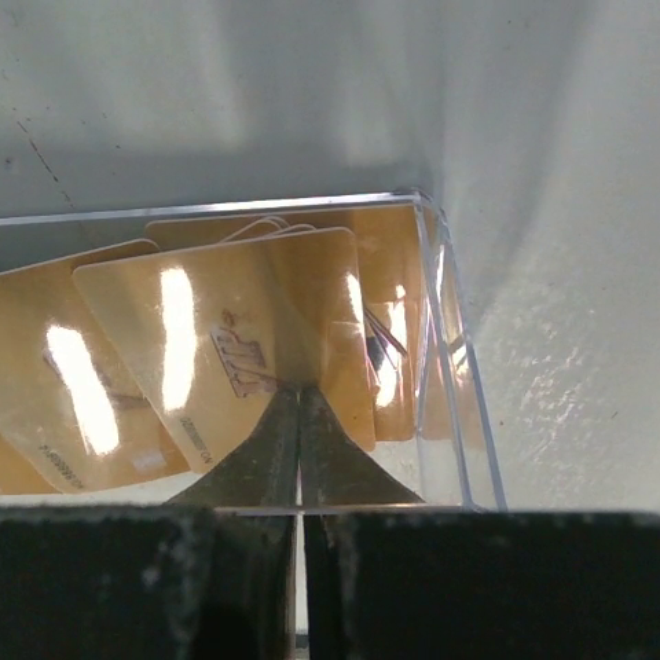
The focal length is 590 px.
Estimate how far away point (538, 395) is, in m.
0.159
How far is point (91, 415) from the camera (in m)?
0.147
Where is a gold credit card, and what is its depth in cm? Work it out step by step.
Pixel: (230, 316)
Opposite edges: (129, 368), (363, 336)
Size in the image = √((363 - 129)² + (368 - 336)²) = 236 px
Real size ≈ 5.4 cm
Distance = focal length · real size / size in the image = 590 · 5.4 / 236 = 13.5 cm
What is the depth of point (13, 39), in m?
0.090
